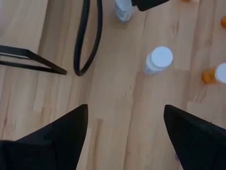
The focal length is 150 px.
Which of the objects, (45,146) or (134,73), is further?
(134,73)

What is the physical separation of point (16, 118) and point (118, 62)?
11.93 inches

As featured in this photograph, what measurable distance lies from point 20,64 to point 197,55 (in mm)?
471

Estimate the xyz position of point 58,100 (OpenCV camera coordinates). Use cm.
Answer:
(-14.3, 4.0, 39.9)

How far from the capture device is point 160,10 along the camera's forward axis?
1.347 ft

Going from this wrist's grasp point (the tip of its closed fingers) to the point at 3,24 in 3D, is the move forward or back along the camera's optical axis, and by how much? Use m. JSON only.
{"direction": "forward", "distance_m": 0.152}

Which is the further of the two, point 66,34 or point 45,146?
point 66,34

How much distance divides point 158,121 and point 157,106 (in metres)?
0.040

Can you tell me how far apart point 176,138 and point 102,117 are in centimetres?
31.5

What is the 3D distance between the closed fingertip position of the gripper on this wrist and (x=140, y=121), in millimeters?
297

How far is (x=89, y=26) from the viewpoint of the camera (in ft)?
1.352

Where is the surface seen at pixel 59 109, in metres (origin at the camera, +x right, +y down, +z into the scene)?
(-0.140, 0.063, 0.397)

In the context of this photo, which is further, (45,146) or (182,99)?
(182,99)

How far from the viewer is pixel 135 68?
40.1 centimetres

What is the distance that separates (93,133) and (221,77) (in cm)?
32.6

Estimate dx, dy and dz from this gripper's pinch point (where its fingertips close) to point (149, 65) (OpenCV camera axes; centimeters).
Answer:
(6.9, -6.2, 22.5)

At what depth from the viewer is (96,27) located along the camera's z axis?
0.411 metres

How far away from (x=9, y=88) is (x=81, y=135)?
1.330ft

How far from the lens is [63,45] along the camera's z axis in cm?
40.9

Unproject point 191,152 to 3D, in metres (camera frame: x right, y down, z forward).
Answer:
(0.040, 0.034, 0.076)

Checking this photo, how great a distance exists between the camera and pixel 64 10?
0.417m

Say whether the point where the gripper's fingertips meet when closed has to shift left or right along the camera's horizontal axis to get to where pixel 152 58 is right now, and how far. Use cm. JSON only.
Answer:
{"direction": "right", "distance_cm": 6.8}

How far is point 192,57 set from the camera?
1.311 feet

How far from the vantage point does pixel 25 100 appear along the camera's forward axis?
1.314 feet

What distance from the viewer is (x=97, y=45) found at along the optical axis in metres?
0.407
